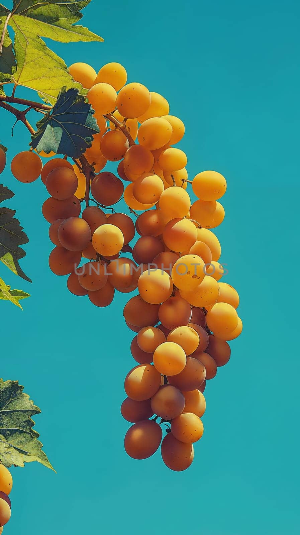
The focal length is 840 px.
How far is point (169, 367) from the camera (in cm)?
43.0
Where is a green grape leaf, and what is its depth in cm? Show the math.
Position in the image: (66, 126)
Endpoints: (47, 153), (84, 100)
Span in pixels = √((84 - 47)² + (153 - 100)²) = 65 px
Physical span ≈ 3.5 cm
Depth = focal length · physical span / span in pixels = 840 · 3.5 / 65 = 45.2 cm
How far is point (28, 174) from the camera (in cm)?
48.0
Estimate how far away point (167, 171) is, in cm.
49.0
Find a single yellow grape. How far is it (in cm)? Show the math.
Position in the image: (202, 293)
Endpoints: (186, 300), (218, 286)
Span in pixels = √((218 - 186)² + (300 - 286)²) = 35 px
Physical span ≈ 1.9 cm
Depth = focal length · physical span / span in pixels = 840 · 1.9 / 35 = 45.6 cm
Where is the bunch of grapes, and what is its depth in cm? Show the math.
Position in the image: (156, 262)
Endpoints: (101, 69), (191, 461)
Span in pixels = √((191 - 101)² + (461 - 69)²) = 402 px
Physical span ≈ 22.6 cm
Depth = focal length · physical span / span in pixels = 840 · 22.6 / 402 = 47.2 cm
